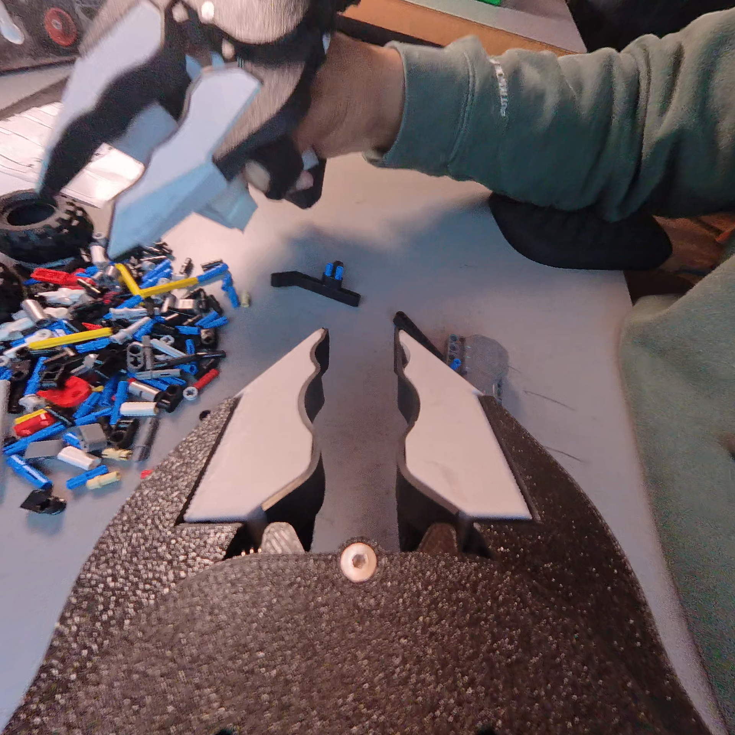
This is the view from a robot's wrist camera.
From where this photo was taken, how far away is the surface at (237, 320) in cm? Leave out the unit. 21.4
the camera and the surface at (163, 387) more than 41 cm apart? no
what is distance of the surface at (250, 610) to the camera
Answer in cm. Leave out the unit. 4.6
